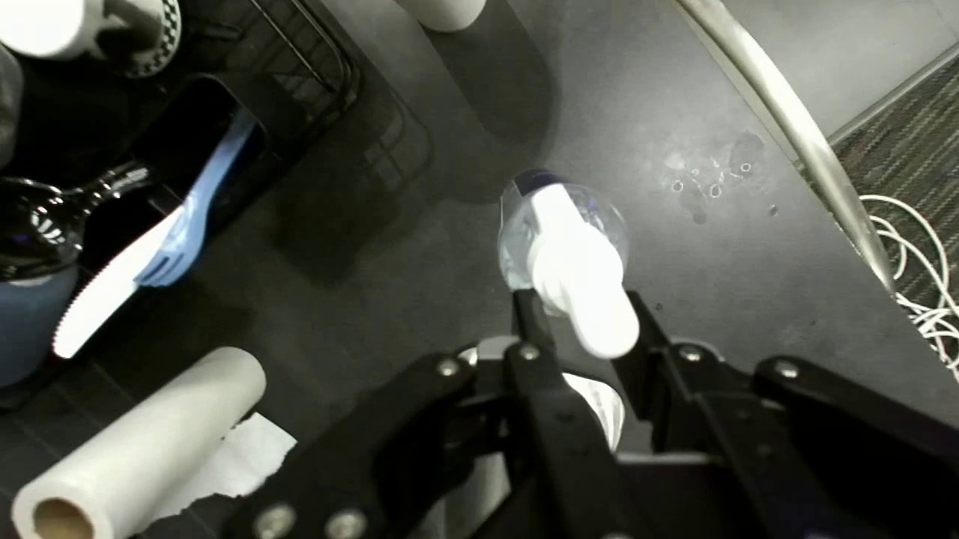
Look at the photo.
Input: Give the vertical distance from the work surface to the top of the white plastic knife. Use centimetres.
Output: 21.6
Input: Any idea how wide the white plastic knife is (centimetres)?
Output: 2.1
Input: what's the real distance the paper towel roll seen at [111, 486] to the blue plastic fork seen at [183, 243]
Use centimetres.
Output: 17.3
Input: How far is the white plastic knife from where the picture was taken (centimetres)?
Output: 31.2
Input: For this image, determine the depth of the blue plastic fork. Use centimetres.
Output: 32.5
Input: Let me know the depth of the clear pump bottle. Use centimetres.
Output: 17.7
